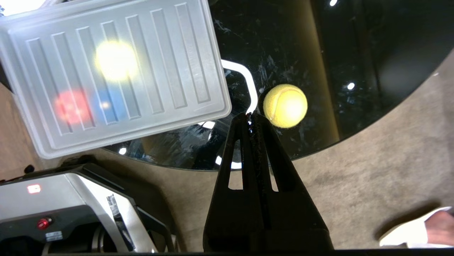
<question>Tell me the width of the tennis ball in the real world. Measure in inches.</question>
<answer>Roughly 2.4 in</answer>
